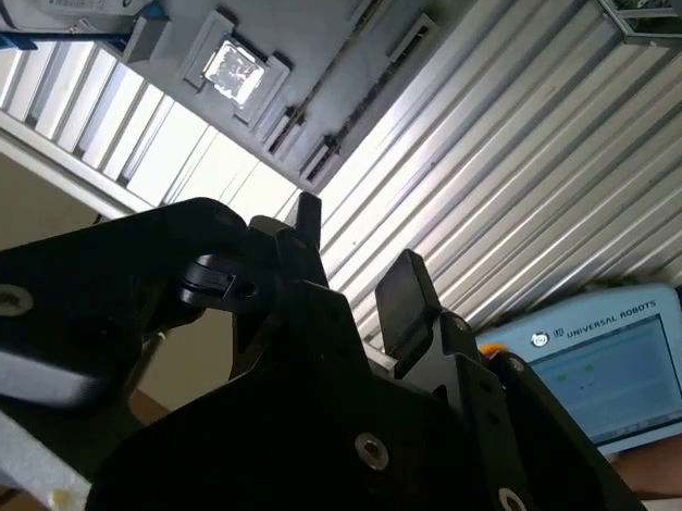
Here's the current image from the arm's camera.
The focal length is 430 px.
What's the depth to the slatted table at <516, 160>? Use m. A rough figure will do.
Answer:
It's about 0.36 m away.
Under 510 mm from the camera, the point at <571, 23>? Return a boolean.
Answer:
True
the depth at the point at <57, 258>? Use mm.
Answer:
The depth is 74 mm.
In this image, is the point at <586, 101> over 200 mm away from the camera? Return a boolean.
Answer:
True
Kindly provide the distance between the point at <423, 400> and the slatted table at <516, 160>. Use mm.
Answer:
Approximately 318 mm.
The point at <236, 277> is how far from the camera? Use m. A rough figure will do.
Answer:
Maybe 0.10 m.
